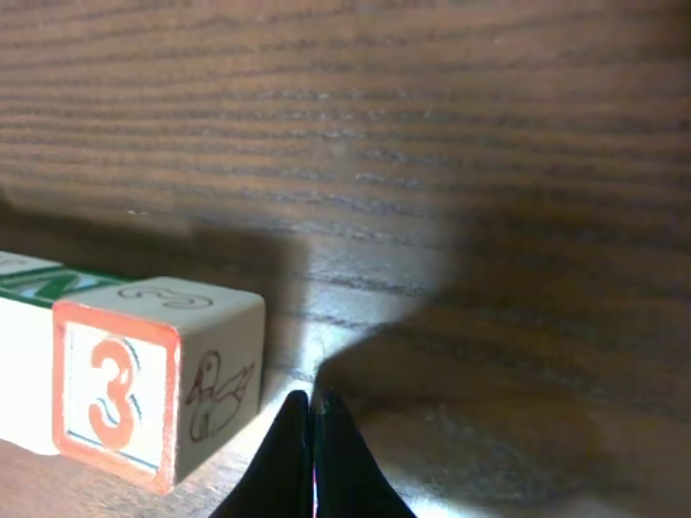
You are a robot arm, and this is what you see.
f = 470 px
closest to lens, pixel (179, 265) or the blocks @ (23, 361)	blocks @ (23, 361)
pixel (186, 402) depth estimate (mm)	75
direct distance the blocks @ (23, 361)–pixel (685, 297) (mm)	116
